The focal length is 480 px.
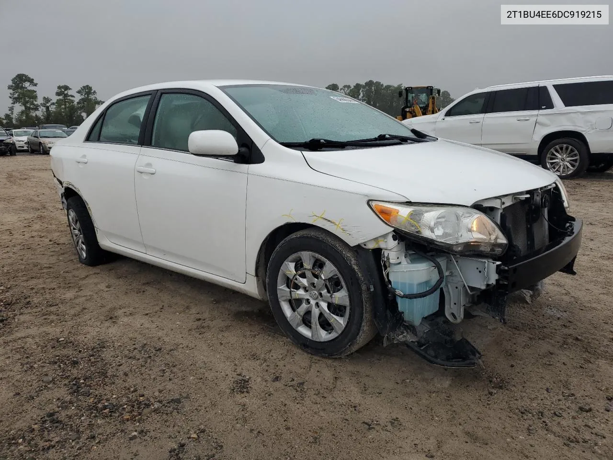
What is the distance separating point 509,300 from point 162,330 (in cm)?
255

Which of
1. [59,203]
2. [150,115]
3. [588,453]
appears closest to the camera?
[588,453]

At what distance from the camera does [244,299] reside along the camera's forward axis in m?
3.83

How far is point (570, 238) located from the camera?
2865mm

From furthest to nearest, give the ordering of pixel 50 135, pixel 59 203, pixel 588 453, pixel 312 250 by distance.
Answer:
pixel 50 135, pixel 59 203, pixel 312 250, pixel 588 453

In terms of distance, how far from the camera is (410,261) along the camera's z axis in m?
2.41

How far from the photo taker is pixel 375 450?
83.4 inches

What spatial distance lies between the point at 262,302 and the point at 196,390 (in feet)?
4.09

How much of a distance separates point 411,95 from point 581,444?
2016 cm

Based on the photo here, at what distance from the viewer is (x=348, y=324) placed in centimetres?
264

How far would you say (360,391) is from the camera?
2.56m

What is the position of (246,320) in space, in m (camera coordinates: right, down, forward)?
(-0.43, 0.65, 3.45)

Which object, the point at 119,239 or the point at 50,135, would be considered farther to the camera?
the point at 50,135

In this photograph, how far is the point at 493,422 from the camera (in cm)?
229

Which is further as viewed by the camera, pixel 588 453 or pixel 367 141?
pixel 367 141

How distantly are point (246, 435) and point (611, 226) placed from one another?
550 centimetres

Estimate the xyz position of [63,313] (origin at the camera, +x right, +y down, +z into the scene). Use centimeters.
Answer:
(-186, 63, 366)

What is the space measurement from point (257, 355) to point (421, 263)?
1196 mm

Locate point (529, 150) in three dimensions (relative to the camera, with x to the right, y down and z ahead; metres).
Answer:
(4.48, -1.59, 9.61)

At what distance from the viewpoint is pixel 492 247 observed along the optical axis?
239 cm

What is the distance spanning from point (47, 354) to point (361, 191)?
223 centimetres

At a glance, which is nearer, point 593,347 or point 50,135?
point 593,347

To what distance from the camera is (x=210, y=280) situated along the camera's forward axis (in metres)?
3.38
